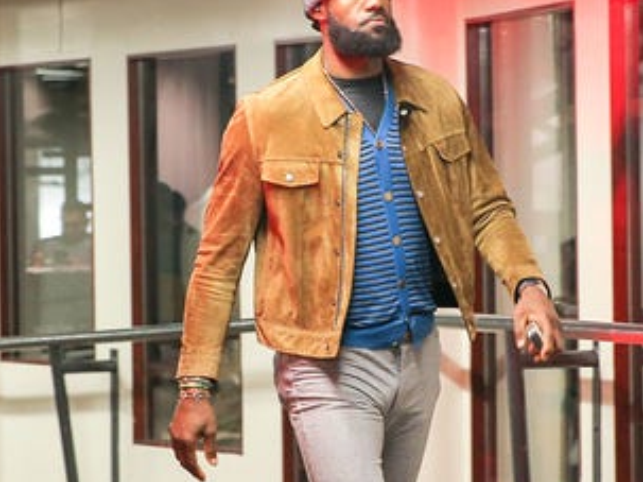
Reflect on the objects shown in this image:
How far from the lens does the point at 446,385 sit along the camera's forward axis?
327 inches

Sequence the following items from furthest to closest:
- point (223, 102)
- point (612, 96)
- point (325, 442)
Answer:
point (223, 102), point (612, 96), point (325, 442)

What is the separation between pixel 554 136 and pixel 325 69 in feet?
9.99

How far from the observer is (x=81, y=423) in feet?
34.6

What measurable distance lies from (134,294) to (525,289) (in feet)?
19.0

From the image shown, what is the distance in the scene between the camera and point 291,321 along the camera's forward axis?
15.5ft

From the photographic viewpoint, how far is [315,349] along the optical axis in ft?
15.3

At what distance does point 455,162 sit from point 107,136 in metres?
5.74

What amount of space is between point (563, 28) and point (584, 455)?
1451 millimetres

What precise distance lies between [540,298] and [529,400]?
337 centimetres

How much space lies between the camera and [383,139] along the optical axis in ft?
15.6

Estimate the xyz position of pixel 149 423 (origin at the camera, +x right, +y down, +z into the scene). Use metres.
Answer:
(-0.78, 0.83, 10.29)

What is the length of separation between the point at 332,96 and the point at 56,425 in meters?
6.25

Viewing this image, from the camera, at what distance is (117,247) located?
10.4 meters

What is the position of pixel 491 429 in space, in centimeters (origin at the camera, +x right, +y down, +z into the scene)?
(62, 69, 823)

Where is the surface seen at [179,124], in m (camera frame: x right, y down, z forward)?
(-0.64, -0.52, 10.09)

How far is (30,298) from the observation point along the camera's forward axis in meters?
11.1

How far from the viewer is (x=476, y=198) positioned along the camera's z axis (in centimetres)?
490

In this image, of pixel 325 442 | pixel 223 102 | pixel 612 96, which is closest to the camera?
pixel 325 442

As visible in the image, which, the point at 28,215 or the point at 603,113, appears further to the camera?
the point at 28,215

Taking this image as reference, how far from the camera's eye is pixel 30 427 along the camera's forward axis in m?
11.0

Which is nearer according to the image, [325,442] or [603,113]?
[325,442]

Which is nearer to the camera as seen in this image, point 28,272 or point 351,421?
point 351,421
